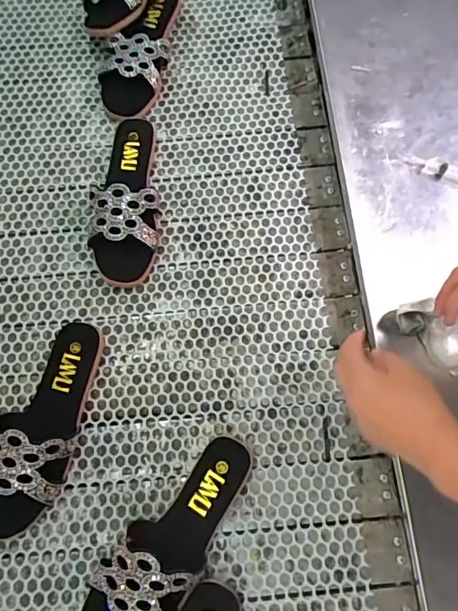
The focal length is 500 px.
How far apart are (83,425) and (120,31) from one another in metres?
0.55

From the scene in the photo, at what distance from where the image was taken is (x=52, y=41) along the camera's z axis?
2.519 feet

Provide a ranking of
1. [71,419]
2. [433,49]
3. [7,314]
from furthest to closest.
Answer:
[433,49]
[7,314]
[71,419]

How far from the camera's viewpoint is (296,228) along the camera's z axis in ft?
2.19

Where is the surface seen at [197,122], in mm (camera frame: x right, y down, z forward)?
(-47, -269, 728)

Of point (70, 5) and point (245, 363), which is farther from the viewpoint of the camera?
point (70, 5)

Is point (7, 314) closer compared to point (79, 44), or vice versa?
point (7, 314)

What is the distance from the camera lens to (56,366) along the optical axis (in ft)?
1.94

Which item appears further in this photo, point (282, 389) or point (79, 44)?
point (79, 44)

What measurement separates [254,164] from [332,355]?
0.29 metres

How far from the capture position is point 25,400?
59.6cm

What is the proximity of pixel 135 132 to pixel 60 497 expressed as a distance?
1.583 ft

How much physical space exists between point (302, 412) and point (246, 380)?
7.7 centimetres

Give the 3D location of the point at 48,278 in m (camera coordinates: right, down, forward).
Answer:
(-0.234, -0.035, 0.645)

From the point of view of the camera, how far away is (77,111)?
0.73 m

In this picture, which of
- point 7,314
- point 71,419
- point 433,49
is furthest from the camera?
point 433,49

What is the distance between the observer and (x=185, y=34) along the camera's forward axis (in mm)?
772

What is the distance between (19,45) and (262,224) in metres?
0.48

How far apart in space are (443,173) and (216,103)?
1.103 ft

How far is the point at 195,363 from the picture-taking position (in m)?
0.61

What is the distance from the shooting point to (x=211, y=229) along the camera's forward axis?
2.184 ft

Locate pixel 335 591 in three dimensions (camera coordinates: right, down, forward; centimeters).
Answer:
(11.3, 30.5, 53.0)

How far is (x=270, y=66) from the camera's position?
757 mm
